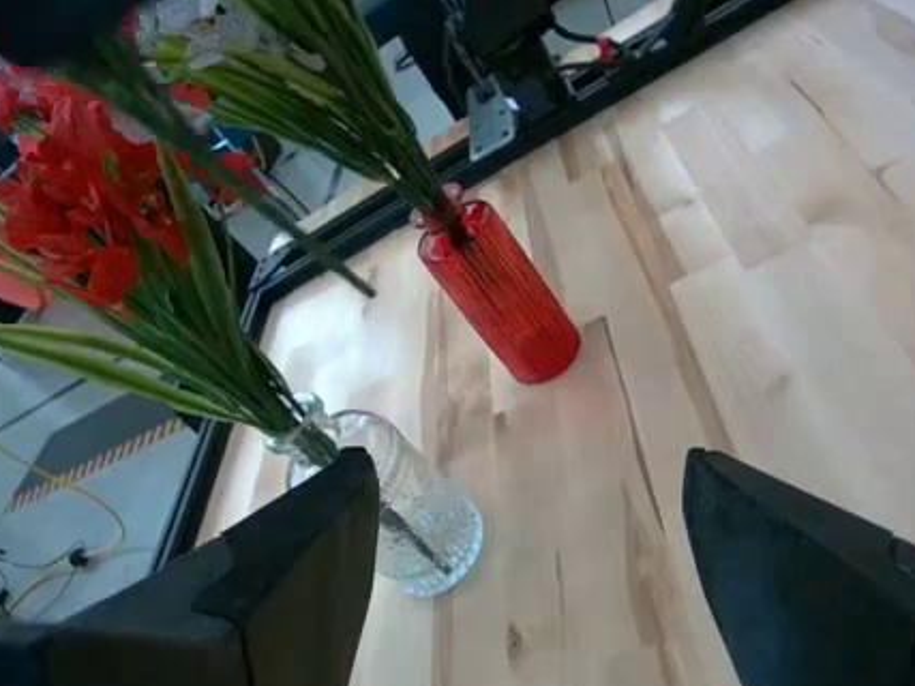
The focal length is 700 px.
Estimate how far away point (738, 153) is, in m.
0.489
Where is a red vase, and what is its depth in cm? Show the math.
Location: (498, 294)
Edge pixels: (466, 316), (534, 267)
Apparent size = sqrt((534 - 466)^2 + (316 - 267)^2) = 84 px
Actual size ≈ 5.0 cm
Distance = focal length * actual size / apparent size = 700 * 5.0 / 84 = 41.7 cm
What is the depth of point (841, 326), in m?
0.346
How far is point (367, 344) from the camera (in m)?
0.601
